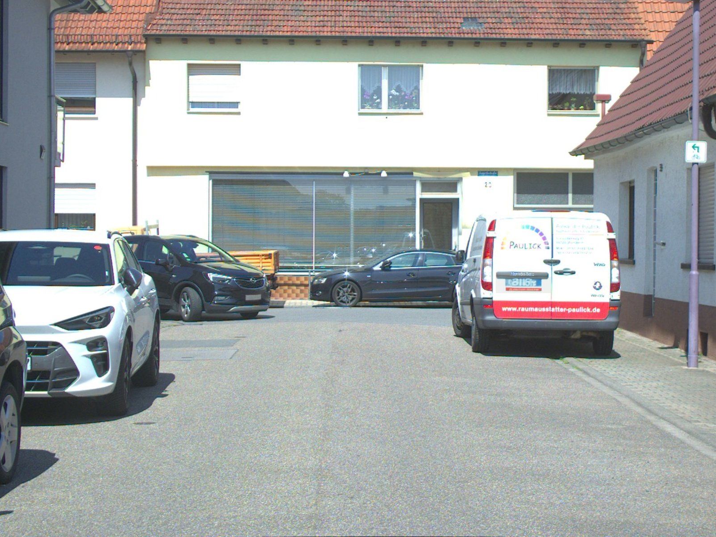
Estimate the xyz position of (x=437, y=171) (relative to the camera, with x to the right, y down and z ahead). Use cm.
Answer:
(199, -241, 3830)

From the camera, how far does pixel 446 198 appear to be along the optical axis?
128 ft

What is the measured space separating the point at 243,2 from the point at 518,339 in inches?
847

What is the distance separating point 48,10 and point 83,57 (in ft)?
42.9

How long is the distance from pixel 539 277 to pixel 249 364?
3.86 m

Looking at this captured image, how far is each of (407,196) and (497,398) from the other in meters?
27.8

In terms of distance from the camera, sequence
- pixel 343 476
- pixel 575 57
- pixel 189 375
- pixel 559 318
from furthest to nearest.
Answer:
pixel 575 57 > pixel 559 318 > pixel 189 375 > pixel 343 476

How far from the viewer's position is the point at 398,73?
38.4m

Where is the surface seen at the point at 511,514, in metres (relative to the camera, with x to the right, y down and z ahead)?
(0.86, 1.36, 8.54)

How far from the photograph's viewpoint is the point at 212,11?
1545 inches

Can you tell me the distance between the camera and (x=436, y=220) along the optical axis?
38959 mm

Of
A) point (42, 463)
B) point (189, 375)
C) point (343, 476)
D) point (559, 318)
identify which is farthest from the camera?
point (559, 318)

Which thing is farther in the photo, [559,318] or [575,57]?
[575,57]

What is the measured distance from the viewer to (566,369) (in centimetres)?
1828

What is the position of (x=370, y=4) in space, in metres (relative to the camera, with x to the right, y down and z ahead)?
(0.32, -6.77, 39.57)

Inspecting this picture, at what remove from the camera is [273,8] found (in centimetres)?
3933

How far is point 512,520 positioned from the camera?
27.2 feet

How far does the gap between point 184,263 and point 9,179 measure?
23.7 feet

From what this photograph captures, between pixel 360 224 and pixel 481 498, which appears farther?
pixel 360 224

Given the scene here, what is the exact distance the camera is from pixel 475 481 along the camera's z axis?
9.65 m

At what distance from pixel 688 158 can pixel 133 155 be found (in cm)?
1964

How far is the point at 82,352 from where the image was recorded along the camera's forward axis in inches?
486

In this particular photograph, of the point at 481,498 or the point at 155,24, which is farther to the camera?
the point at 155,24
